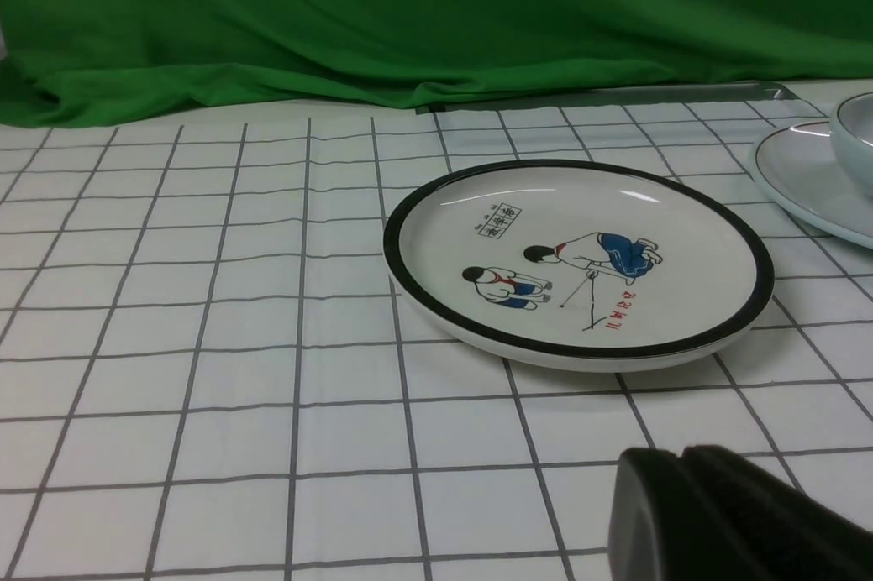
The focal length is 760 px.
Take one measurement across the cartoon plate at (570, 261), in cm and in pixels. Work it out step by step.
Physical size ≈ 17.8 cm
Edge pixels: (384, 238), (770, 293)
Size in pixels = √((770 − 384)² + (293 − 238)²) = 390 px
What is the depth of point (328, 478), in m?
0.287
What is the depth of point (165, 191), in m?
0.475
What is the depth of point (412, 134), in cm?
53.5
